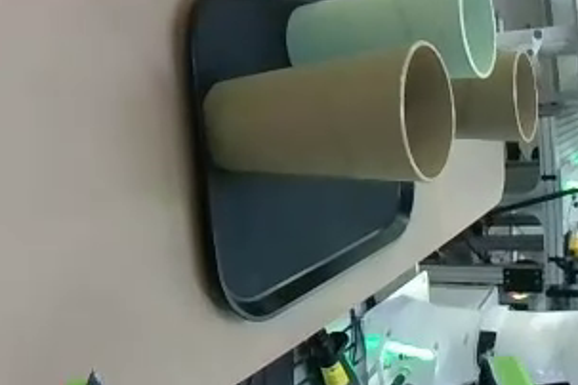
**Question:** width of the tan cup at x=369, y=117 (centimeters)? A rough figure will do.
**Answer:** Best guess: 7 centimeters.

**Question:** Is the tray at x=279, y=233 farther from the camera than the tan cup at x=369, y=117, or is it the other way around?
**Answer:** Probably the tray.

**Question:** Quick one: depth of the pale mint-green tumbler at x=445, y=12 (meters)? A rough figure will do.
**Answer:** The pale mint-green tumbler at x=445, y=12 sits about 0.48 meters away.

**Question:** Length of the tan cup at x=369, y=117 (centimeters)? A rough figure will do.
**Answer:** It's 17 centimeters long.

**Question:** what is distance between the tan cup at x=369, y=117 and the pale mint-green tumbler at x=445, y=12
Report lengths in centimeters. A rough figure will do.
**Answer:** Best guess: 14 centimeters.

